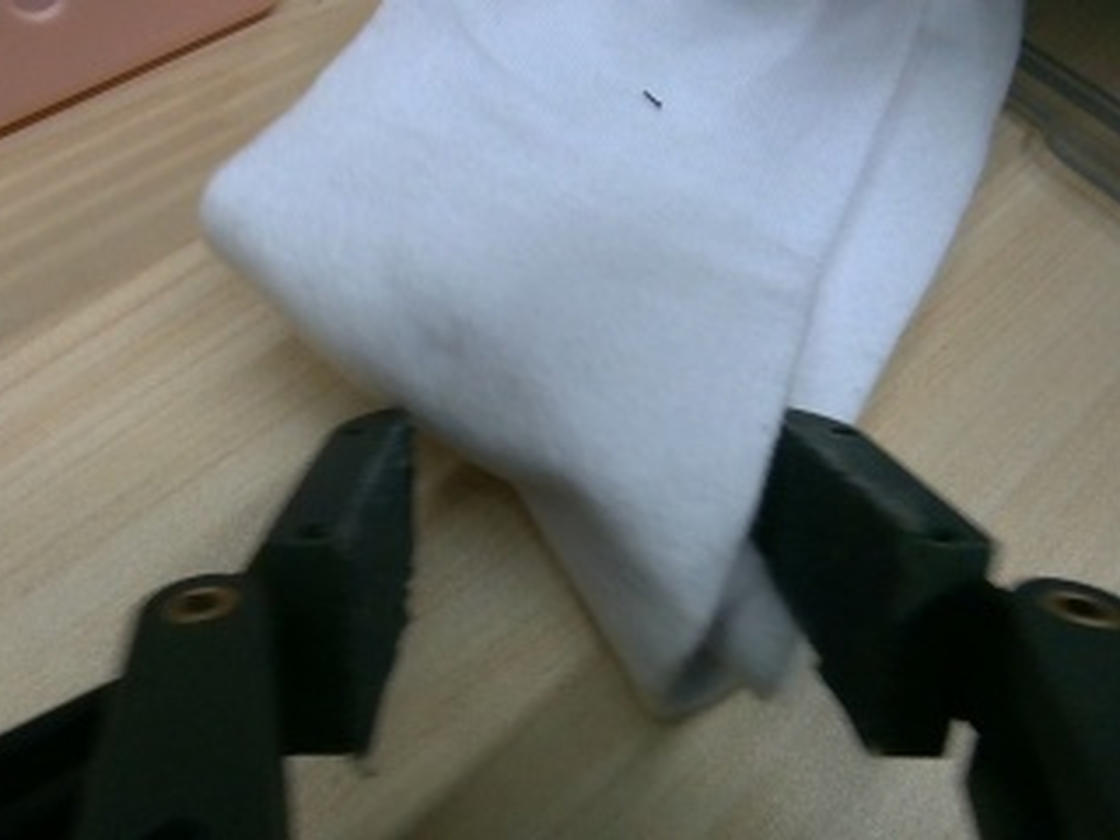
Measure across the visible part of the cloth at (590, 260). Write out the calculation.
Physical size ≈ 8.8 cm
Edges: (266, 133), (879, 373)
Size in the image = √((879 − 266)² + (373 − 133)²) = 658 px
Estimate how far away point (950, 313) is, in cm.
13.4
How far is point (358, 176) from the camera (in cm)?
9.3
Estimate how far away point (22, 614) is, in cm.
10.4
